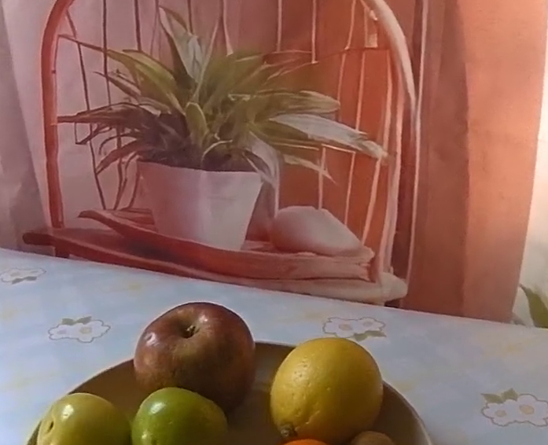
[request] which is nearer, the surface at (57, 351) or the surface at (516, 165)
Answer in a sentence.
[reply] Between the surface at (516, 165) and the surface at (57, 351), the nearer to the camera turns out to be the surface at (57, 351).
[request] distance the surface at (266, 322) and the surface at (509, 178)
Use m. Answer in a sentence.
[reply] Taking depth into account, the surface at (266, 322) and the surface at (509, 178) are 0.259 m apart.
[request] Depth order question: does the surface at (266, 322) come after the surface at (51, 79) going away from the camera? True or false?
[reply] False.
